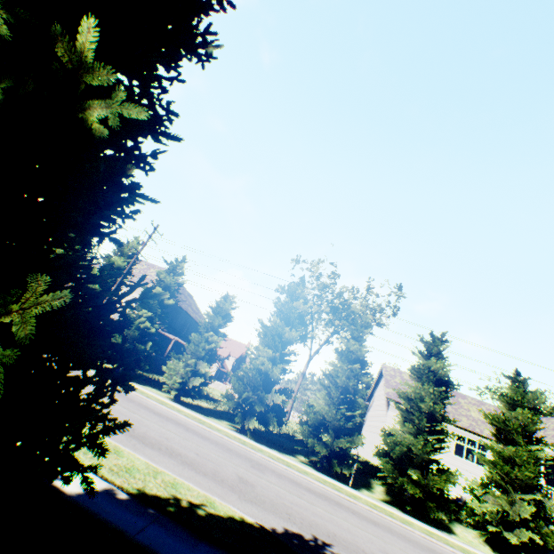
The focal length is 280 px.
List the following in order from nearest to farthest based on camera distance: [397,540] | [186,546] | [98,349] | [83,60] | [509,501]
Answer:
[83,60] → [98,349] → [186,546] → [397,540] → [509,501]

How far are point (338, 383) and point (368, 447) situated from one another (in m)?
16.7

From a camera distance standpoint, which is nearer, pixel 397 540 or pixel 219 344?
pixel 397 540

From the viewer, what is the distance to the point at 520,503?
15.8 m

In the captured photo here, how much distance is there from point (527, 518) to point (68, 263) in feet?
81.9

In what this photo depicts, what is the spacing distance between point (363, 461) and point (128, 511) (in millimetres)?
24015

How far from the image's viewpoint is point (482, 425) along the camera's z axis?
27.9 metres

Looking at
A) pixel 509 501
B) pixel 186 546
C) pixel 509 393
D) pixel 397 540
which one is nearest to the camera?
pixel 186 546

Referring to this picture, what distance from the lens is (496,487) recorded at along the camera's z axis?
1809 centimetres

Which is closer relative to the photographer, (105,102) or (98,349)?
(105,102)

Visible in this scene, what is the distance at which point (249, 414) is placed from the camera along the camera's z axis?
18776 mm

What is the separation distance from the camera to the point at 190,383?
20.3 meters

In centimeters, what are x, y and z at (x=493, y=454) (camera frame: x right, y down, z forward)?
(1365, 1129, 1789)

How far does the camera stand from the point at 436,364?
19.4 metres

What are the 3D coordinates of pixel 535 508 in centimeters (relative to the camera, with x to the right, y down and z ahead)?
(1463, 1312, 1598)

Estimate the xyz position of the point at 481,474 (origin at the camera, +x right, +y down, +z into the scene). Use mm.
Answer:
(18324, 17760, 25345)

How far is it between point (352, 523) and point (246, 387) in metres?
12.0

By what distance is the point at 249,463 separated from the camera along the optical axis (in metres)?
12.1

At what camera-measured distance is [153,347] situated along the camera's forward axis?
22612mm

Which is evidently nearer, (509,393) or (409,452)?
(409,452)

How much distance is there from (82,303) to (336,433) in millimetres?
20903

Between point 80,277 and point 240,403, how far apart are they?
17.6 metres

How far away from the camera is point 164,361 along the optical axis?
1131 inches
